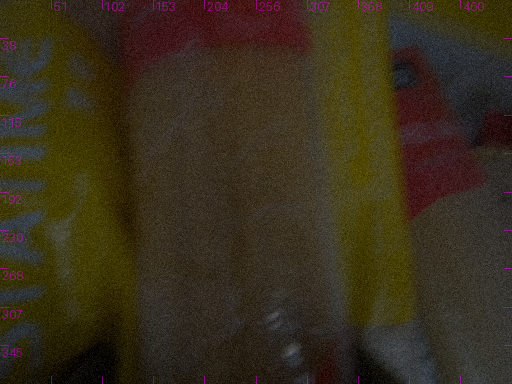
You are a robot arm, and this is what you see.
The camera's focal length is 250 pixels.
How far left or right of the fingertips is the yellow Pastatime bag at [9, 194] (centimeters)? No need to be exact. About 6 centimeters to the left, I think.
